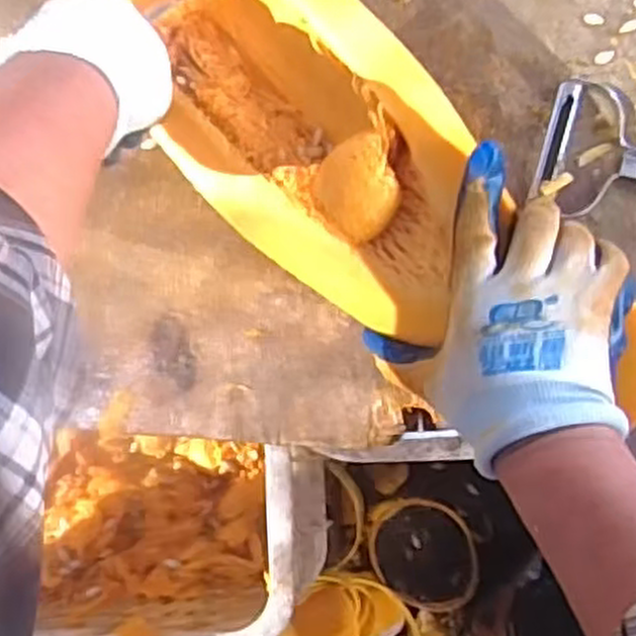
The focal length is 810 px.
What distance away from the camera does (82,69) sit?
352mm

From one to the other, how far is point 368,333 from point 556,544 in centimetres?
16.9

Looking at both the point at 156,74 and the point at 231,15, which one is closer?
the point at 156,74

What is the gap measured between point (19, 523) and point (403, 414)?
1.068ft

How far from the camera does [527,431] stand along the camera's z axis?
396 mm

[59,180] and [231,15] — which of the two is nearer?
[59,180]

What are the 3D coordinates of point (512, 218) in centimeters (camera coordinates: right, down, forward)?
(10.4, -5.3, 43.1)

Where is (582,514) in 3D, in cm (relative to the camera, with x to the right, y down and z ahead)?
(12.0, 8.9, 36.0)

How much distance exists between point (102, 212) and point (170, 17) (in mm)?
139

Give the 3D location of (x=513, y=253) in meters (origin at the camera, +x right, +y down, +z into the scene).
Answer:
(0.102, -0.033, 0.417)

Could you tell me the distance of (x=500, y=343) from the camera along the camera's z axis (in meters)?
0.41

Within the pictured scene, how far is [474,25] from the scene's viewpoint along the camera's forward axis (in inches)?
21.14

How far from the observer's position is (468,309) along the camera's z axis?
418 mm

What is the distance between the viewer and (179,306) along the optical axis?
55.6cm

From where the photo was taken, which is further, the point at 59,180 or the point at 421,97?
the point at 421,97

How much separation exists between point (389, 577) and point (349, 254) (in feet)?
1.36

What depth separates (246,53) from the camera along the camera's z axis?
514 millimetres

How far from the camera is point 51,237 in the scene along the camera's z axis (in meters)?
0.30

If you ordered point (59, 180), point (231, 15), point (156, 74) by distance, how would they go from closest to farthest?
point (59, 180) < point (156, 74) < point (231, 15)

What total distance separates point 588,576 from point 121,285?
357 millimetres

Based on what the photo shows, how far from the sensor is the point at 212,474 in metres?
0.70

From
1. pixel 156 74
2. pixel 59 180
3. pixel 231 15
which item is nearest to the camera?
pixel 59 180

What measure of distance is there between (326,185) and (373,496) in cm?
42.5
